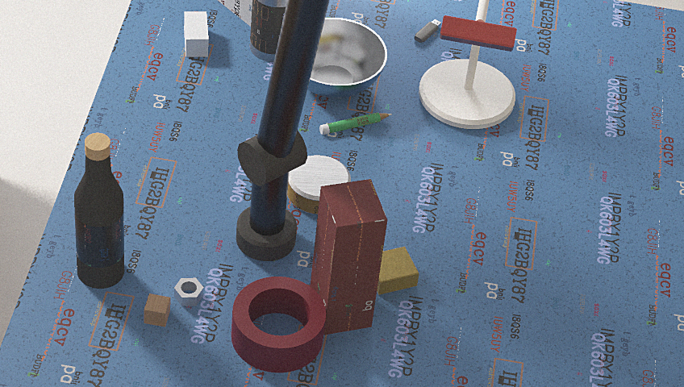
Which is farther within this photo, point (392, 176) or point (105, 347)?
point (392, 176)

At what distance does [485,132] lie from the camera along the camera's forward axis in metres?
2.426

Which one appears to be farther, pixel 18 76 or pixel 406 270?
pixel 18 76

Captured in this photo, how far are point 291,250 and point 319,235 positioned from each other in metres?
0.150

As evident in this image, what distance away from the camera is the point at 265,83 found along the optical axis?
2.459 metres

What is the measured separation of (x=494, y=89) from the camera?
2464 millimetres

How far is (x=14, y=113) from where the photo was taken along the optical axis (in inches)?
129.21

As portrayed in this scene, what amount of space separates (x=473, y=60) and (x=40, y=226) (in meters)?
1.011

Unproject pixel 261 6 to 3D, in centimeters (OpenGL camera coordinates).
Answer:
(-11.4, 26.5, -242.5)

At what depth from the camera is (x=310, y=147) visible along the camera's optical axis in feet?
7.795

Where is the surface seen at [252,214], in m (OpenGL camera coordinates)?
(-0.114, -0.027, -2.193)

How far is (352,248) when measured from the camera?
2.037m

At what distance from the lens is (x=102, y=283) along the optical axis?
85.02 inches

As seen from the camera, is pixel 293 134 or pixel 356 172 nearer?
pixel 293 134

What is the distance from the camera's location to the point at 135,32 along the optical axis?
2.512 m

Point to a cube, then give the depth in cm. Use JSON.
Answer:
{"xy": [156, 310], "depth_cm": 211.5}

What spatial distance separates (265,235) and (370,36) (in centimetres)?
41.4

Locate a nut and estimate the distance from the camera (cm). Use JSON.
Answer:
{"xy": [189, 297], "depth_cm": 214.7}

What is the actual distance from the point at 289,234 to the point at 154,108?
324 mm
